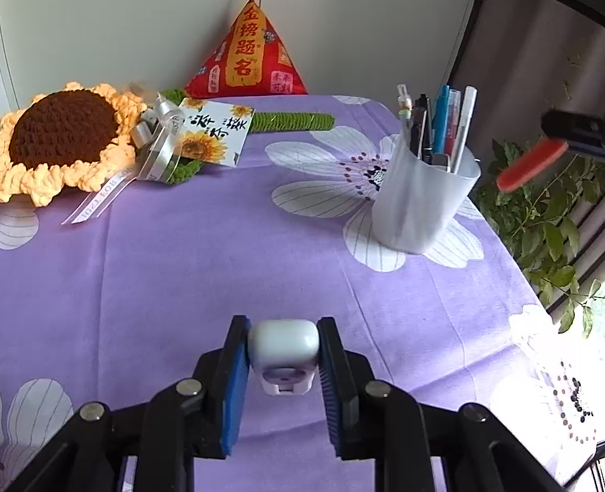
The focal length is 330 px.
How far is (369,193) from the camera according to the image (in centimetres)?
33.8

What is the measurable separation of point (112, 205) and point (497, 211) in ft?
1.97

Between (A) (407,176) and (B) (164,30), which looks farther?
(B) (164,30)

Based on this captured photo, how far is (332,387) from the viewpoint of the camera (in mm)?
80

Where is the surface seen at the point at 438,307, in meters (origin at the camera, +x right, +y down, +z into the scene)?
(0.117, 0.052, 0.257)

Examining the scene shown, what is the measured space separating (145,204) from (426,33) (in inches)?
29.44

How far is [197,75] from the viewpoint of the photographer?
0.48 m

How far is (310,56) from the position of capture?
1.995 ft

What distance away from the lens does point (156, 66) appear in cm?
51.1

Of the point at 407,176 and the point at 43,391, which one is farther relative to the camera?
the point at 407,176

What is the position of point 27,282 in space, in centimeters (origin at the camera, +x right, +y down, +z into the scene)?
(-23.3, 3.2, 20.1)

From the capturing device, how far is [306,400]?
192 mm

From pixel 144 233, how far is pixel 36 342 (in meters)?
0.13

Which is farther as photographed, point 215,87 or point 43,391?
point 215,87

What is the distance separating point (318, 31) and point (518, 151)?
1.502 feet

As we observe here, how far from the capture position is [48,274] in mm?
211

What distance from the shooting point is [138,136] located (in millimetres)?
285

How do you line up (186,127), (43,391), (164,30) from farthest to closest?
(164,30), (186,127), (43,391)

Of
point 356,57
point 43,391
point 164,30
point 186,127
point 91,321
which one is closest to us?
point 43,391

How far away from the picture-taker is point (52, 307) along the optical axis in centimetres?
19.4

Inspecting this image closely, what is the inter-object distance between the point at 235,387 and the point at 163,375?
0.14m

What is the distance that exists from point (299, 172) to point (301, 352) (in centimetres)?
26.1

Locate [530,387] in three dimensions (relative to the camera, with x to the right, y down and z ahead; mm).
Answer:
(202, 124, 213)
